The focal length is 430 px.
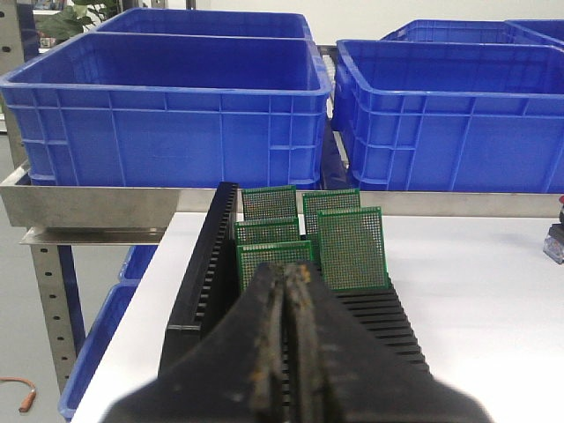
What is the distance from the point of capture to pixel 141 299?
421 mm

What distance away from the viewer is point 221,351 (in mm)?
71

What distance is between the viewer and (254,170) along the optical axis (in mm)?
570

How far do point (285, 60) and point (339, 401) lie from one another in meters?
0.767

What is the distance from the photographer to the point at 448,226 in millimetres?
582

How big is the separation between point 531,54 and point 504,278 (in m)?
0.485

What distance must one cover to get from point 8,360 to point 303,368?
1.376m

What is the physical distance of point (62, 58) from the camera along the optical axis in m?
0.640

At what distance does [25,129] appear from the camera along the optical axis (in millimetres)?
531

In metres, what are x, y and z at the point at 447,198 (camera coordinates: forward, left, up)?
(0.593, -0.224, -0.007)

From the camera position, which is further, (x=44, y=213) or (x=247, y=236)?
(x=44, y=213)

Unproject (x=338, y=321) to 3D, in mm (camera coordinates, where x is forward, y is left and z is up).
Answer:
(82, -11, -24)

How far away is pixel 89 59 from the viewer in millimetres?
725

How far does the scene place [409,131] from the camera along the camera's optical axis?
0.552 metres

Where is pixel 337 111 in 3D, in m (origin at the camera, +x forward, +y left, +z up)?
(0.748, -0.095, 0.142)

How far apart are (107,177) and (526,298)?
0.508m

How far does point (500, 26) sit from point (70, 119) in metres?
1.180

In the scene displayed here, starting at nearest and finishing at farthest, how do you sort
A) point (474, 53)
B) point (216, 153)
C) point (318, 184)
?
point (216, 153) < point (318, 184) < point (474, 53)

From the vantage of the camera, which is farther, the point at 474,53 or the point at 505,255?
the point at 474,53

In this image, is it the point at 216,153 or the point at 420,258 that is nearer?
the point at 420,258

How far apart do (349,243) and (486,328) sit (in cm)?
15.5

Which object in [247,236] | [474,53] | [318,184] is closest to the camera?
[247,236]

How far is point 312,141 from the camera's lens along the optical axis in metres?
0.554
